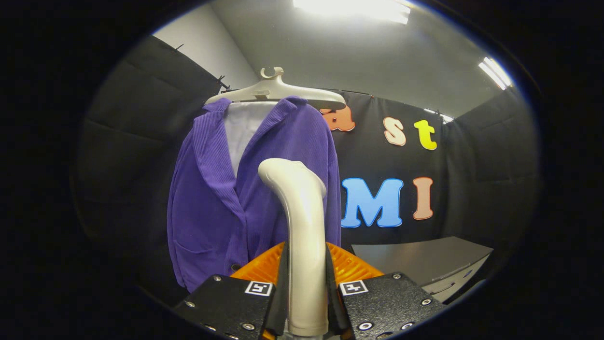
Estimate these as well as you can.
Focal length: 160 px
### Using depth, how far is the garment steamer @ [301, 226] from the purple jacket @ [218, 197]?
170 mm.

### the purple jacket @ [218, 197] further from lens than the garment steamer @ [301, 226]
Yes.

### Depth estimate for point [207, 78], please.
820 mm.

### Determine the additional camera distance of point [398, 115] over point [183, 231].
673 mm.

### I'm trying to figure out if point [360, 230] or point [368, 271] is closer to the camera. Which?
Point [368, 271].

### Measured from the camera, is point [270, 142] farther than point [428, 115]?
No.

